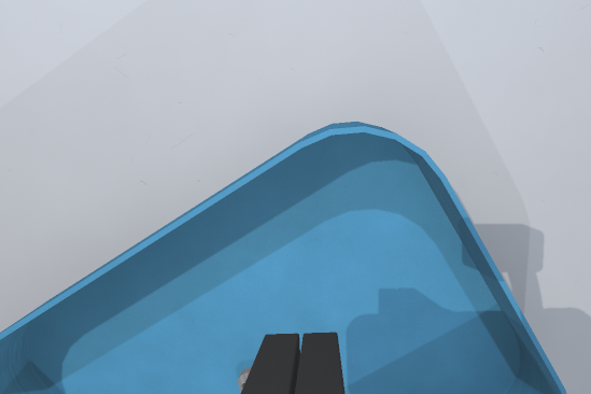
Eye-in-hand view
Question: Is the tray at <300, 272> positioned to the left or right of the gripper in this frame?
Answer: left

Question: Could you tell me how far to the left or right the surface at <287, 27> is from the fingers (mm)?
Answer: left by 13

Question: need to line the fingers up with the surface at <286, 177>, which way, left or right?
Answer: left

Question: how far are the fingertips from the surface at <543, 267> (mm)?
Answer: 168

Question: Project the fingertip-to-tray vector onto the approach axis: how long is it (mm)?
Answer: 97

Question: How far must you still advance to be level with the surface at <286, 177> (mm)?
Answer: 95

